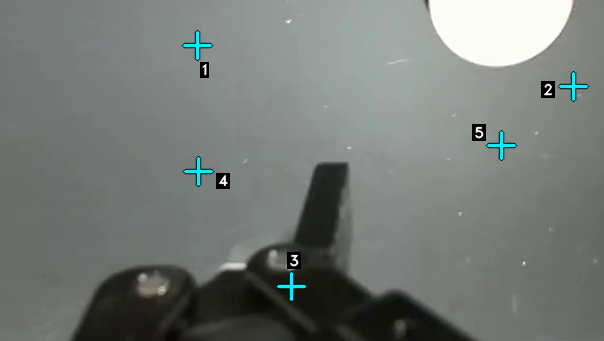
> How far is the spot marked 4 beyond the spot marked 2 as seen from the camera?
7.0cm.
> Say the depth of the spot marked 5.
42.8cm.
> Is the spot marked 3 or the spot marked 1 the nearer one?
The spot marked 3.
